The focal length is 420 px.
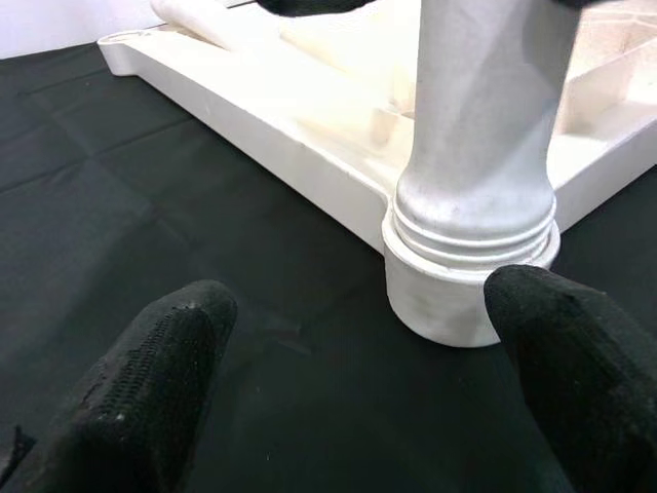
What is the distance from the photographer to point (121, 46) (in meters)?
0.404

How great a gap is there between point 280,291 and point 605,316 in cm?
14.0

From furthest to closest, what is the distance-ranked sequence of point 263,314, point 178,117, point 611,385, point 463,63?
1. point 178,117
2. point 263,314
3. point 463,63
4. point 611,385

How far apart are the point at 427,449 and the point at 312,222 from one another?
0.127 metres

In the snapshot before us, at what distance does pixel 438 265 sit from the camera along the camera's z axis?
5.00 inches

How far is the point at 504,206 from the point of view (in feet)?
0.368

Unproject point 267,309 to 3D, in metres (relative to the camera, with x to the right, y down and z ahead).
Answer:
(-0.028, 0.027, 0.183)

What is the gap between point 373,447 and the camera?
0.438 ft

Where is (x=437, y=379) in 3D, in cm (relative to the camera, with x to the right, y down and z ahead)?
(3.8, 4.7, 14.7)

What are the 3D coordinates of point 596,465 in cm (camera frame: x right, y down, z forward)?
(4.1, 3.3, 6.3)

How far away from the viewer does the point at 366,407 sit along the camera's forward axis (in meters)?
0.144

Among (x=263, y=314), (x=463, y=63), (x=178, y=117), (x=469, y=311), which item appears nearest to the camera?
(x=463, y=63)

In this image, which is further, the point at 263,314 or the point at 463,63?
the point at 263,314

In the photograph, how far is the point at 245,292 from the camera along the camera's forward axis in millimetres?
192

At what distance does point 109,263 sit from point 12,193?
0.450 ft

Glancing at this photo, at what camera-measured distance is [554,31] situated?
0.280ft

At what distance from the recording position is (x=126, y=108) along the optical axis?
380 millimetres

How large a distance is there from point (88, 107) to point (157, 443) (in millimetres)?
426

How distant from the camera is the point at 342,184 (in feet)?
0.647

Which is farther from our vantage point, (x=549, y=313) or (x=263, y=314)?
(x=263, y=314)

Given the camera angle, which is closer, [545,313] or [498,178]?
[545,313]
